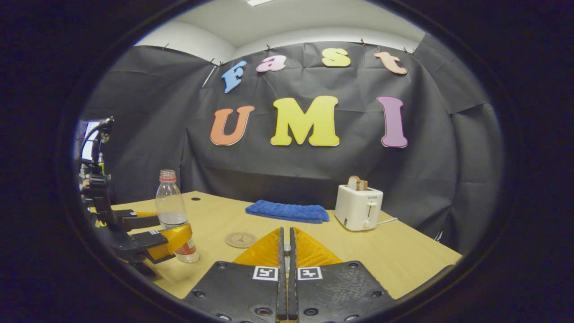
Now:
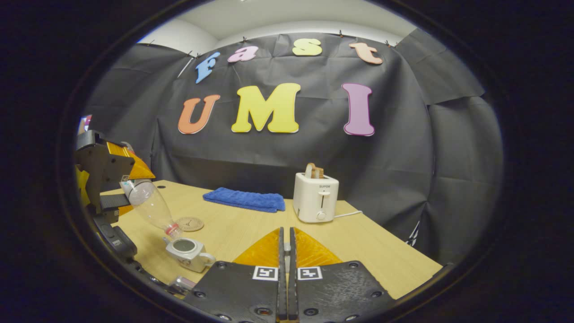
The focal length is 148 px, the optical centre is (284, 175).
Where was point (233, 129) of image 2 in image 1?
[272, 142]
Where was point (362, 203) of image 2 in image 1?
[396, 210]
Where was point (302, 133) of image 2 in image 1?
[343, 146]
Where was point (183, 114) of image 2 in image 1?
[215, 125]
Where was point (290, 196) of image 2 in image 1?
[332, 207]
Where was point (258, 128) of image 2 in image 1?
[299, 141]
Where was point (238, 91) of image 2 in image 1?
[275, 103]
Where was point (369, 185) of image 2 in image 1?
[403, 194]
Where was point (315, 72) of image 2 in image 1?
[348, 84]
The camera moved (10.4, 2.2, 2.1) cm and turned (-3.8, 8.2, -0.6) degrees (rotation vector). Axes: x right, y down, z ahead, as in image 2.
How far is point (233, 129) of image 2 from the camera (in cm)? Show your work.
In image 1: (272, 142)
Lens distortion: too large to triangulate
Depth ≈ 72.4 cm
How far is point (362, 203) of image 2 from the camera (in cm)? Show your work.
In image 1: (396, 210)
Lens distortion: too large to triangulate
Depth ≈ 64.6 cm
